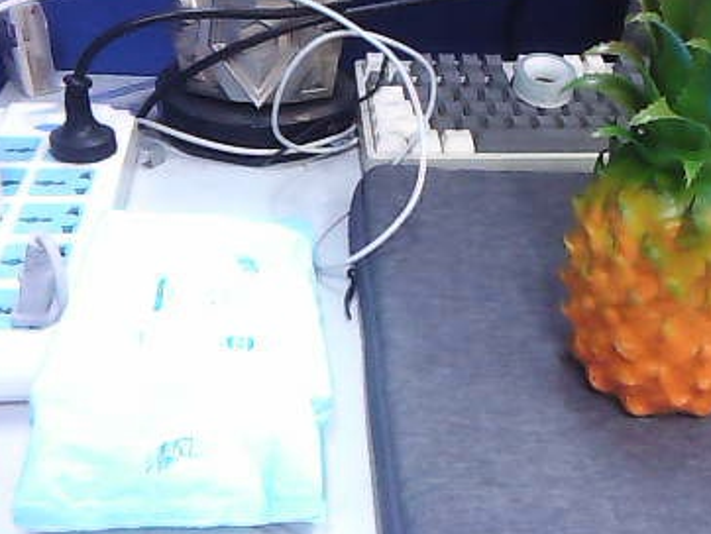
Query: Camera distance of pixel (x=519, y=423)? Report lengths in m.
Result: 0.406
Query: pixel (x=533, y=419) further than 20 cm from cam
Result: yes
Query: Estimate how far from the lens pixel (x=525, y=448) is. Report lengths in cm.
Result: 39.2
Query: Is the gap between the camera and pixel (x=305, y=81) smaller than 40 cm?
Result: no
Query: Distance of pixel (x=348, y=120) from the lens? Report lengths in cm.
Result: 67.5
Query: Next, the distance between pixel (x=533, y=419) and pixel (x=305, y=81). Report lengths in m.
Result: 0.338
